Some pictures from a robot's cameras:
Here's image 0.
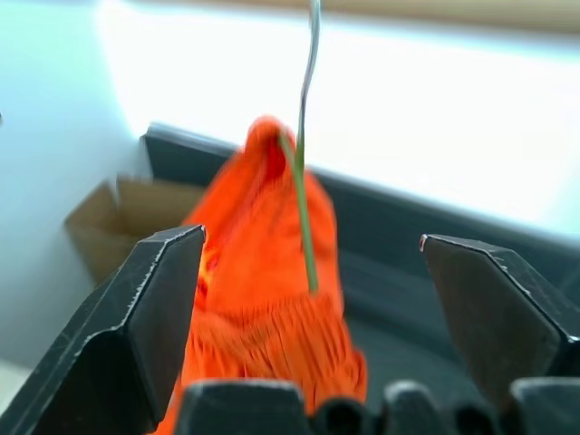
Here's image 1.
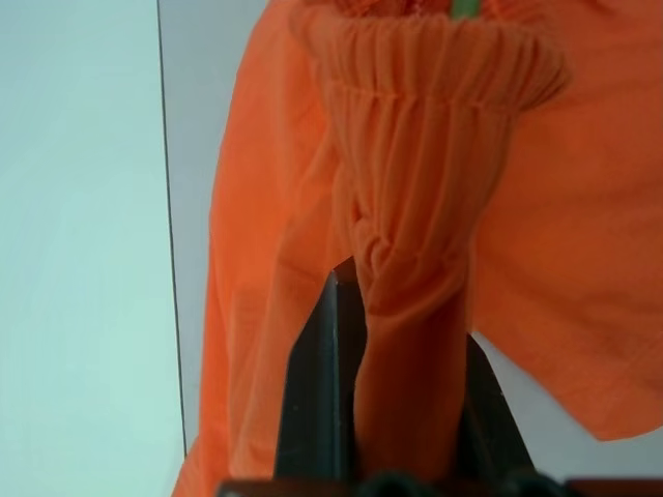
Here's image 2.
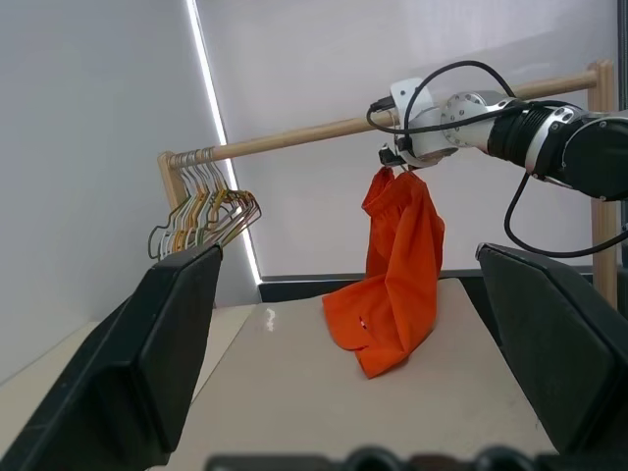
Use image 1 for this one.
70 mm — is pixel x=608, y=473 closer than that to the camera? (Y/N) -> N
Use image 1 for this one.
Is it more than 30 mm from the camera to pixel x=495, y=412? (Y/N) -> Y
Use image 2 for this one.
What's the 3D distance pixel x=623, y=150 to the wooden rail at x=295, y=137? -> approximately 527 mm
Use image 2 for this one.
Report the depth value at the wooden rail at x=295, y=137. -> approximately 723 mm
